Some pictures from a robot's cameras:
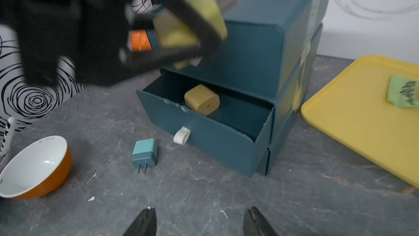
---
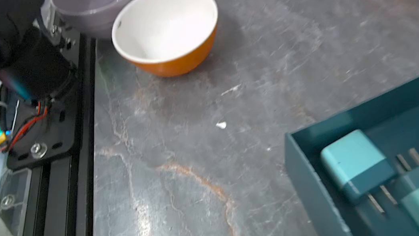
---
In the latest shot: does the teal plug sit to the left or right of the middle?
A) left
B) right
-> B
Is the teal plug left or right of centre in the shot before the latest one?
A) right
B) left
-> B
